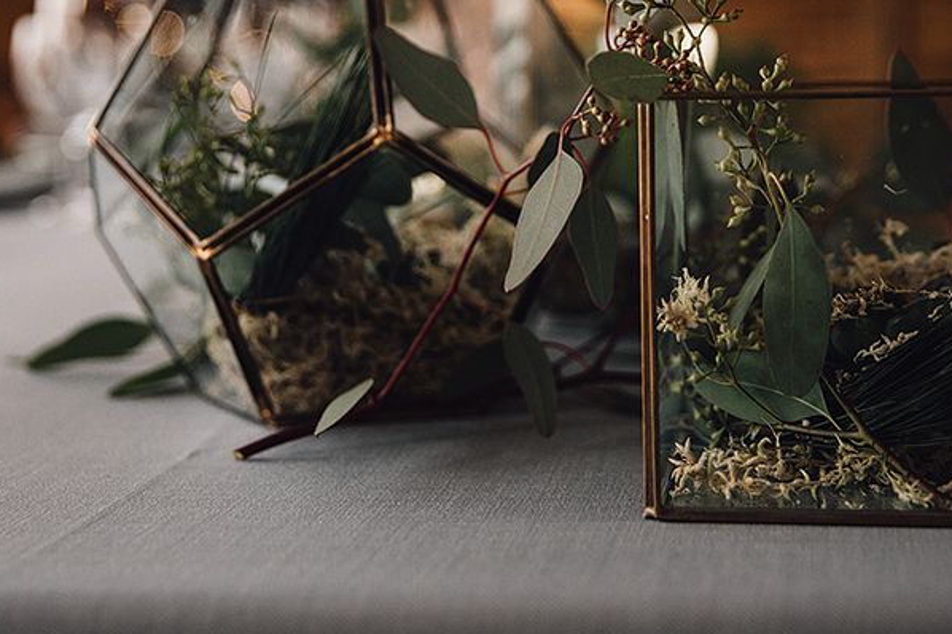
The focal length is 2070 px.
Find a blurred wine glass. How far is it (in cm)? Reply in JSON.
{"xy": [70, 72], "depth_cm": 157.8}
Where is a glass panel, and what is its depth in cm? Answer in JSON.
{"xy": [876, 311], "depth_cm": 59.3}
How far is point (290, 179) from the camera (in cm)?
67.4
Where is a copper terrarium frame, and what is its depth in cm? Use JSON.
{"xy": [309, 180], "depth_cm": 66.1}
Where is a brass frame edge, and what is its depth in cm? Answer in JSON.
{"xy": [648, 311], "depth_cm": 60.0}
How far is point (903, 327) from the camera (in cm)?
58.9
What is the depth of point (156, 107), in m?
0.723
